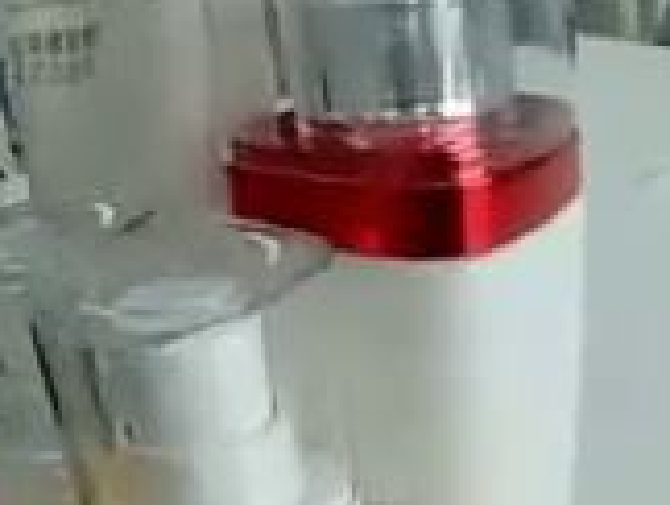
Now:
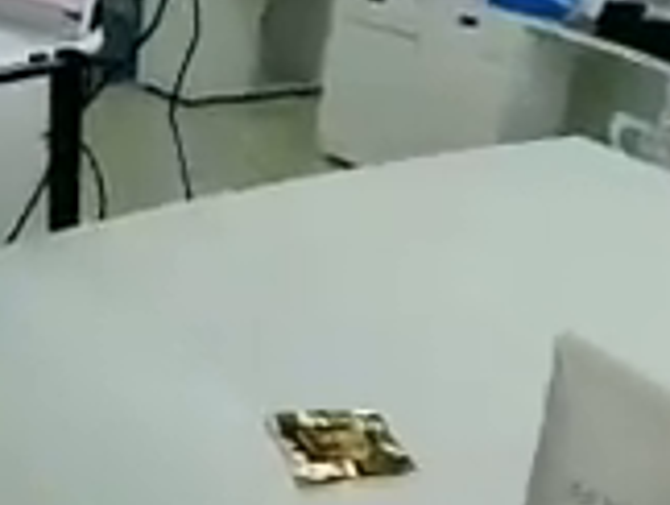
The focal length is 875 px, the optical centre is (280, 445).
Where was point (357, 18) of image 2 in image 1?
hidden
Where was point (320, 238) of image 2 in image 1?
hidden
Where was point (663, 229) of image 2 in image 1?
[576, 76]
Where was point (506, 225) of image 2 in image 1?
hidden
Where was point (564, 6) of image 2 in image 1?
out of view
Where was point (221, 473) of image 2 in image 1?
hidden
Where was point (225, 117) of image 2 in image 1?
hidden
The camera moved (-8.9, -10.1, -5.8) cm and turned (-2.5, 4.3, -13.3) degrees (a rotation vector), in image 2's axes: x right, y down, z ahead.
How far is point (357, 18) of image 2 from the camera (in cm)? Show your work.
In image 1: hidden, so can't triangulate
Estimated depth: about 277.6 cm
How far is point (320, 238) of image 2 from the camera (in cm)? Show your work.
In image 1: hidden, so can't triangulate
Estimated depth: about 67.8 cm
